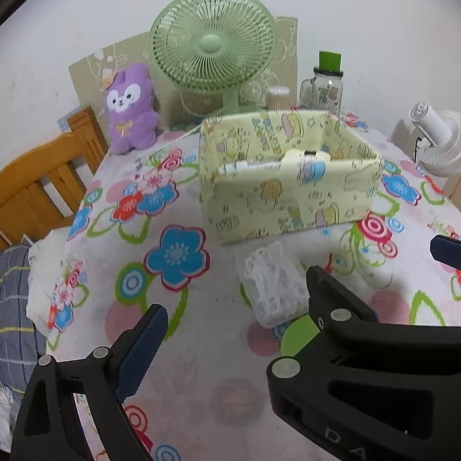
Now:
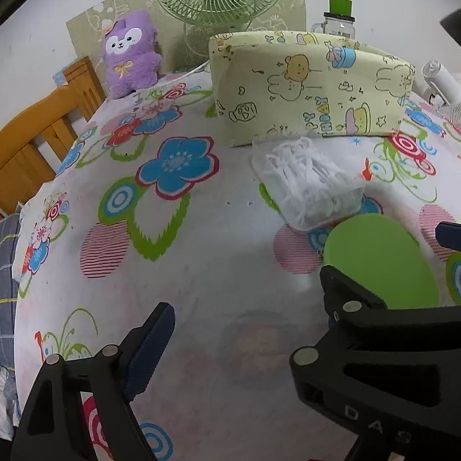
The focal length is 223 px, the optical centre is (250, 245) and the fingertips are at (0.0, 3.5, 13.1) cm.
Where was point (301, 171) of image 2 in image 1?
[270, 279]
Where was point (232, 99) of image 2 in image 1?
[218, 214]
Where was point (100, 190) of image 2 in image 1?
[114, 270]
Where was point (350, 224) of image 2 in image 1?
[303, 321]
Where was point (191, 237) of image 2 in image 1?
[191, 326]
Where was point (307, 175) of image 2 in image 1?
[273, 283]
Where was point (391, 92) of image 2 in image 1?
[359, 189]
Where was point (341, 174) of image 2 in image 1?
[299, 284]
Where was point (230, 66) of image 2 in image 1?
[215, 193]
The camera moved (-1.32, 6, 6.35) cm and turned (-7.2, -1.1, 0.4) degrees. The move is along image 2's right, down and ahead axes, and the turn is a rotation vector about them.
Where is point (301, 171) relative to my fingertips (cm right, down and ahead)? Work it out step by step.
Match in image 1: (270, 279)
Lens distortion: small
Without the rotation = (270, 279) rotated by (7.2, 1.1, -0.4) degrees = (274, 251)
Parallax in y = 251 - 171 = 80 px
Pixels from centre = 251 - 245 = 6 px
Depth = (focal length × move down - pixels from centre × move ahead) / parallax = (223 × 6 - 6 × 6.35) / 80 = (1338 - 38.1) / 80 = 1299.9 / 80 = 16.2 cm
Right of the camera ≈ 4.0 cm
Down from the camera ≈ -5.7 cm
Offset = (right, down, depth) - fingertips = (4.0, -5.7, 16.2) - (0.0, 3.5, 13.1) = (4.0, -9.2, 3.1) cm
Would closing now pinch that exact spot? no
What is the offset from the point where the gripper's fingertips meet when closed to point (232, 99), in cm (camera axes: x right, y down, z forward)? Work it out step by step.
Match in image 1: (218, 214)
Lens distortion: too large to triangulate
Depth by eye ≈ 15.0 cm
Right of the camera ≈ -1.4 cm
Down from the camera ≈ -11.7 cm
Offset = (right, down, depth) - fingertips = (-1.4, -11.7, 15.0) - (0.0, 3.5, 13.1) = (-1.4, -15.2, 1.9) cm
Would closing now pinch that exact spot? no
